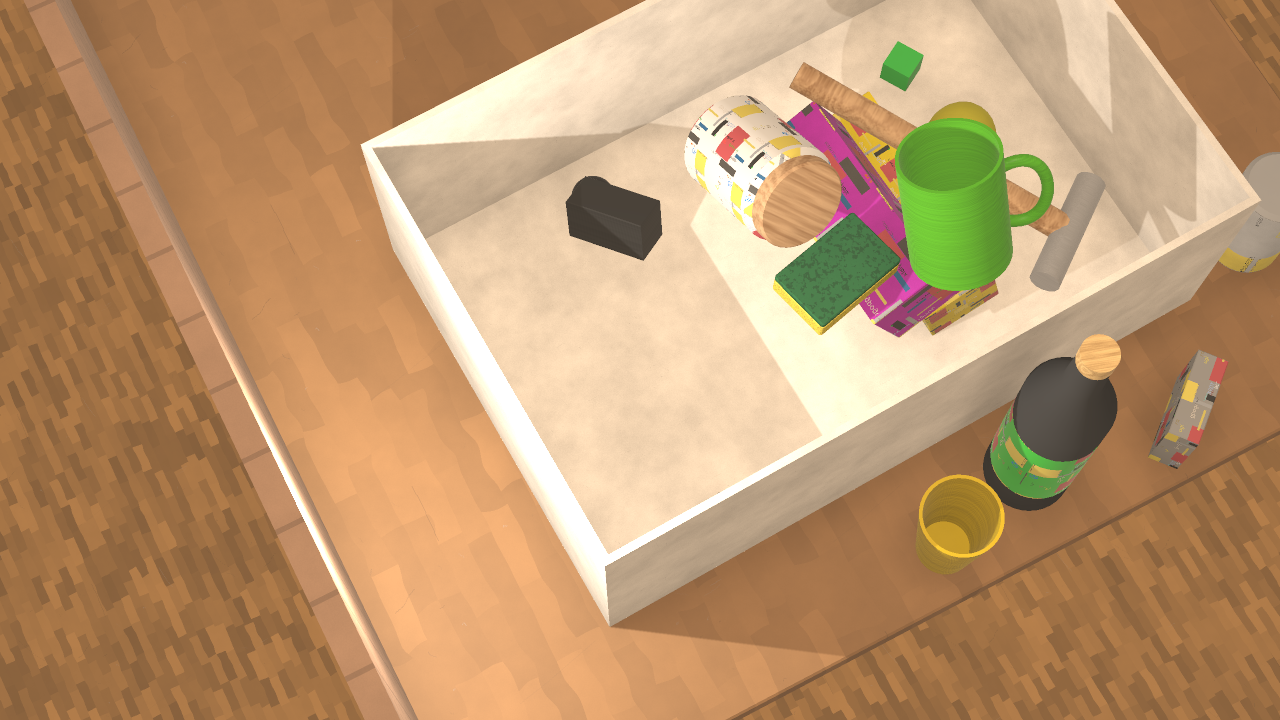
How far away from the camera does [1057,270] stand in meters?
1.68

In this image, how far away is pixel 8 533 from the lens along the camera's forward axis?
105.45 inches

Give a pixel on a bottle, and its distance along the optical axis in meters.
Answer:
(1054, 426), 1.548 meters

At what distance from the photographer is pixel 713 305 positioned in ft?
5.89

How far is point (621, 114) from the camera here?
1808 millimetres

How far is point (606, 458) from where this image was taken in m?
1.75

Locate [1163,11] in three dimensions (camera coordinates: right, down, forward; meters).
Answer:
(0.496, -0.330, 1.898)

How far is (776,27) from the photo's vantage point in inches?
71.70

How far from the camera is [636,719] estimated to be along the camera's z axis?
167.6cm

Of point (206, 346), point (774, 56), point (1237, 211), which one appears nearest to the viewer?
point (206, 346)

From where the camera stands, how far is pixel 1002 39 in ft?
6.16

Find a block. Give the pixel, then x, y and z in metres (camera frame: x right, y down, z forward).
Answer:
[614, 218], at (-0.022, -0.122, 1.726)

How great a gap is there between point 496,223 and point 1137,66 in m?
0.58

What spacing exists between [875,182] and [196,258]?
2.025 ft

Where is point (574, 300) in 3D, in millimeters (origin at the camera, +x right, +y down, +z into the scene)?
(-59, -53, 1798)

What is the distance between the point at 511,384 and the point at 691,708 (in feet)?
1.07

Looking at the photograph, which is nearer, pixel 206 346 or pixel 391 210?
pixel 206 346

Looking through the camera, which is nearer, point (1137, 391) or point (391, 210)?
point (391, 210)

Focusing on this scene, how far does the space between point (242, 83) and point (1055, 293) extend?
2.545ft
